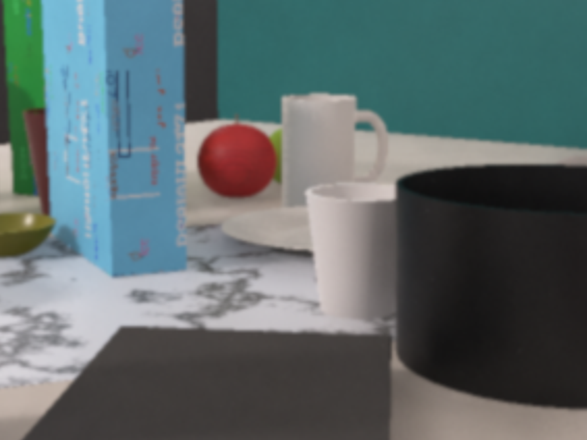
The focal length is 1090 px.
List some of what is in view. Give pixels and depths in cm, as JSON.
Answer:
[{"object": "bowl", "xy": [13, 241], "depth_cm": 82.1}, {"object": "cup", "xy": [355, 248], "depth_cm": 66.4}]

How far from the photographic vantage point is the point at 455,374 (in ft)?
1.806

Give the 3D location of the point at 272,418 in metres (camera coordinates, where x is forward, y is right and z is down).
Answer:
(0.452, -0.009, 0.082)

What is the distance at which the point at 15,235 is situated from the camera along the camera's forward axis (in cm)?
81.8

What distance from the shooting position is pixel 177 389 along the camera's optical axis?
485 mm

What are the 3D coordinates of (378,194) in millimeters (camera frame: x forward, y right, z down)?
(714, 55, -16)

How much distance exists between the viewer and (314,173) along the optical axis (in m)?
1.011

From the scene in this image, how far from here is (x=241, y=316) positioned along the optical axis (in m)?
0.683

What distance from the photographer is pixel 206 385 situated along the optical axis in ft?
1.610

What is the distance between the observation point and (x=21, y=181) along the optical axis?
3.699 ft

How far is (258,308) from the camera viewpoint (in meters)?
0.702
